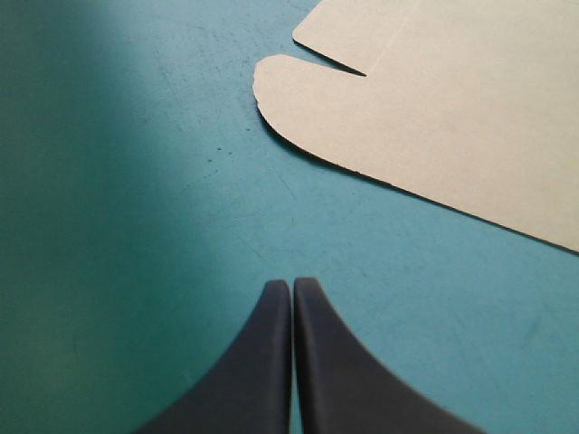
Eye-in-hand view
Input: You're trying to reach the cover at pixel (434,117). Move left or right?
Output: right
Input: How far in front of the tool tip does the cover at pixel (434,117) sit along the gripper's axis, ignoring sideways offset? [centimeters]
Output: about 23.4 cm
